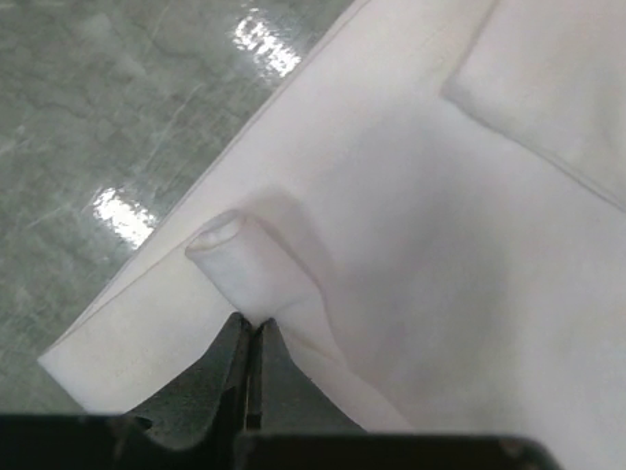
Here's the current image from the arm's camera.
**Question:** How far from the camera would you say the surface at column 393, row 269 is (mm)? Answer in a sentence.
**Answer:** The surface at column 393, row 269 has a depth from the camera of 162 mm.

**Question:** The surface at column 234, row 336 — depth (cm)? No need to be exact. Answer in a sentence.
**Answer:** Along the camera's viewing axis, the surface at column 234, row 336 is 12 cm out.

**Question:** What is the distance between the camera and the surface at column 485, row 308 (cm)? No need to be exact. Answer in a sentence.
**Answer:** Measured from the camera, the surface at column 485, row 308 is 16 cm away.

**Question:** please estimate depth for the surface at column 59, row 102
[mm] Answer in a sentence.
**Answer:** From where the picture was taken, the surface at column 59, row 102 is about 159 mm away.

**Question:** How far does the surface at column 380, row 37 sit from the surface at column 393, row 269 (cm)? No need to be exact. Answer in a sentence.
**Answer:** The real-world distance between the surface at column 393, row 269 and the surface at column 380, row 37 is approximately 7 cm.

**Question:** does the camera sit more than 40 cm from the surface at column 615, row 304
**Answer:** Nope.

